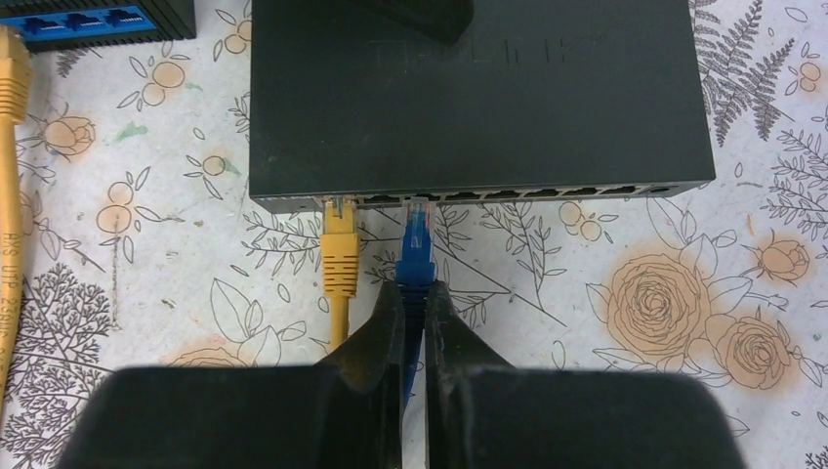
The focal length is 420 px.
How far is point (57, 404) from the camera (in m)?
0.149
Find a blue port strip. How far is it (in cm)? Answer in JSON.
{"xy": [84, 23], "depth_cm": 15.8}
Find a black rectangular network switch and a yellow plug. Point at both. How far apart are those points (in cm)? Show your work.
Black rectangular network switch: pixel (547, 111), depth ~ 14.5 cm
Yellow plug: pixel (340, 239), depth ~ 14.4 cm
Offset in the image plane ~ 8.3 cm
Depth offset = 14.5 - 14.4 = 0.1 cm
Straight-line distance = sqrt(offset in the image plane**2 + depth offset**2) = sqrt(8.3**2 + 0.1**2) = 8.3 cm
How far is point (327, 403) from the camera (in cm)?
3.3
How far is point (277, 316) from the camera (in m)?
0.156
